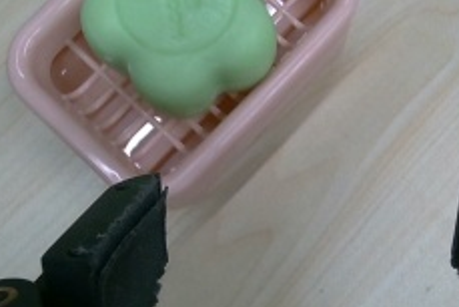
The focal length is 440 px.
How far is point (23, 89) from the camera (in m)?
0.154
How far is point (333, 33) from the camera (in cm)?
16.0
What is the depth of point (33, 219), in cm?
18.0
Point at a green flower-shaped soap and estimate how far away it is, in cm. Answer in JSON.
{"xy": [181, 19], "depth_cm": 13.7}
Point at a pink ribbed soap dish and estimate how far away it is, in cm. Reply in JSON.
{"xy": [59, 45], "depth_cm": 16.4}
